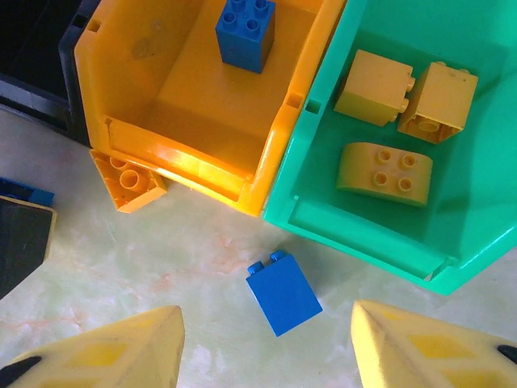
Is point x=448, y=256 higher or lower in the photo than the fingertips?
Point x=448, y=256 is higher in the photo.
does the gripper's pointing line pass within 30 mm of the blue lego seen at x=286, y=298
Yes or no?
no
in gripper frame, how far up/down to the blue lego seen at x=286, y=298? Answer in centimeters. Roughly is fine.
It's 6 cm down.
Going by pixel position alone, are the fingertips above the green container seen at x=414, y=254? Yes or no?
No.
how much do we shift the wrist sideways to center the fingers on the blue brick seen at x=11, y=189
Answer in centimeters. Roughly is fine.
Estimate: 18 cm left.
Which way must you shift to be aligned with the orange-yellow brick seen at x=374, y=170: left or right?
I'm going with right.
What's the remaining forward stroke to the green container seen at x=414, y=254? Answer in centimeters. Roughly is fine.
The green container seen at x=414, y=254: 8 cm.
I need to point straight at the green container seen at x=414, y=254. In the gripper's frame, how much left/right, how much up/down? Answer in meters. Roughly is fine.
You'd move 0.09 m right and 0.03 m down.
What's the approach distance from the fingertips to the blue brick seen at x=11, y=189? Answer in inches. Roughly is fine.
5 in in the pointing direction.
